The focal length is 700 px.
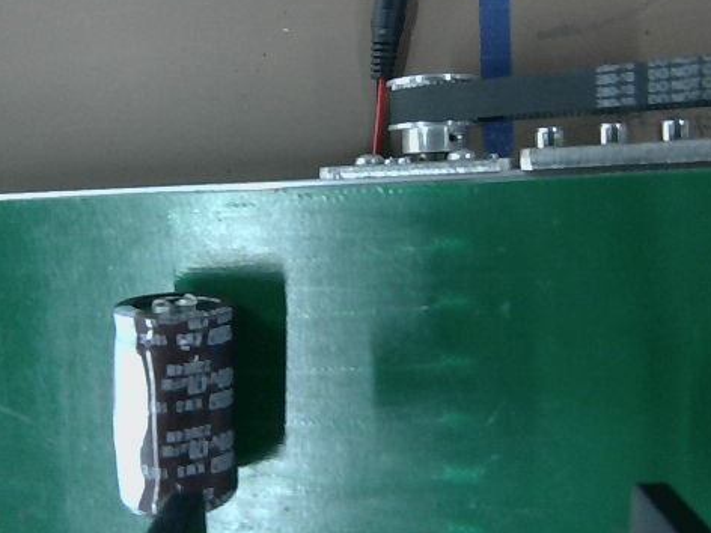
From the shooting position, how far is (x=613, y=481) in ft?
0.560

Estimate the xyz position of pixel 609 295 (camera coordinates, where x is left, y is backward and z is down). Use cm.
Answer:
(-6.0, -16.5, 0.7)

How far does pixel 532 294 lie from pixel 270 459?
86mm

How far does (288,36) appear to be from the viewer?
0.244 meters

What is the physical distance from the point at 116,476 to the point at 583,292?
14.6cm

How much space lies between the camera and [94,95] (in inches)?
10.59

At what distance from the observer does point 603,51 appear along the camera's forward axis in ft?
0.710

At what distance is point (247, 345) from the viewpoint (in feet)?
0.641

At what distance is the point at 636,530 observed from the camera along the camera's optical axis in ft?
0.474

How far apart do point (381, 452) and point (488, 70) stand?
0.127m

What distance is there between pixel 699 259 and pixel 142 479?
0.485 ft

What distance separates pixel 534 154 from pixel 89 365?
0.468ft

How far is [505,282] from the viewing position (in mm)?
172

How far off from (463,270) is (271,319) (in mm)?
55

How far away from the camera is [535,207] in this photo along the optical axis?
0.167 m

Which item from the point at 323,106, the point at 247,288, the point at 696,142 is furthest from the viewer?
the point at 323,106

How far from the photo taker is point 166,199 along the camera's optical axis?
197 millimetres

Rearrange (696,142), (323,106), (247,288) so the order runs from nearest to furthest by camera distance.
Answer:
1. (696,142)
2. (247,288)
3. (323,106)

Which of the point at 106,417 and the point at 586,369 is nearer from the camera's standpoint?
the point at 586,369

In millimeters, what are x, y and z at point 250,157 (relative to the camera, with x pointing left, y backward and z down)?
(38, -255, -40)

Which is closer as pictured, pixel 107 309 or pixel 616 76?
pixel 616 76

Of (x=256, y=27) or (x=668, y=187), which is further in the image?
(x=256, y=27)

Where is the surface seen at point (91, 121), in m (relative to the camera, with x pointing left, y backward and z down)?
(0.103, -0.271, -0.057)
